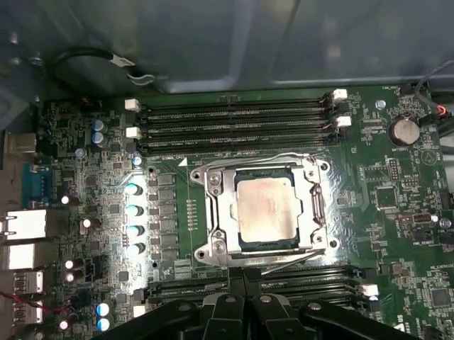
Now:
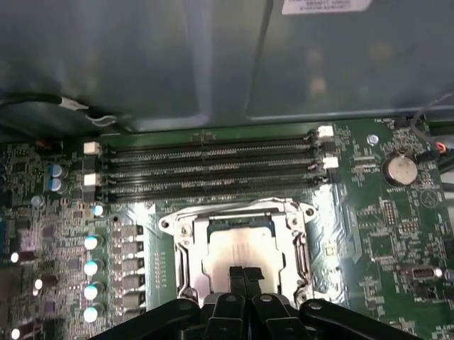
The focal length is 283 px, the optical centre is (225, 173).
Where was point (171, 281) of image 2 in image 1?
[202, 224]
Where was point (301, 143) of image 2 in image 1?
[317, 106]
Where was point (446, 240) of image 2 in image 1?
[442, 193]
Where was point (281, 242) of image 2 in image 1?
[300, 191]
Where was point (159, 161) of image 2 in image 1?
[189, 119]
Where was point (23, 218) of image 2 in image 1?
[67, 168]
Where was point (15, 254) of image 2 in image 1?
[65, 198]
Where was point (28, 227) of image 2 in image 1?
[73, 176]
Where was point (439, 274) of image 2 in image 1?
[435, 220]
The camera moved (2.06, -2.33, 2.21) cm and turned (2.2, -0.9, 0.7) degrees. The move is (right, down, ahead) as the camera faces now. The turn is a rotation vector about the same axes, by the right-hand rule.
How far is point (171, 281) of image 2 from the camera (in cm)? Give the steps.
Match in image 1: (202, 224)
Lens distortion: small
With the camera's turn undone = (202, 224) rotated by (-2.2, 0.9, -0.7) degrees = (207, 235)
Disparity in y = 235 − 281 = -46 px
Pixels from centre = 235 − 173 = 62 px
Depth = (focal length × move down − pixels from centre × move ahead) / disparity = (283 × (-2.33) − 62 × 2.21) / (-46) = (-659.39 − 137.02) / (-46) = -796.41 / (-46) = 17.3 cm
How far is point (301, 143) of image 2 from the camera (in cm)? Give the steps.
Match in image 1: (317, 106)
Lens distortion: small
With the camera's turn undone = (317, 106) rotated by (-2.2, 0.9, -0.7) degrees = (320, 116)
Disparity in y = 116 − 143 = -27 px
Pixels from centre = 116 − 173 = -57 px
Depth = (focal length × move down − pixels from centre × move ahead) / disparity = (283 × (-2.33) − (-57) × 2.21) / (-27) = (-659.39 − (-125.97)) / (-27) = -533.42 / (-27) = 19.8 cm
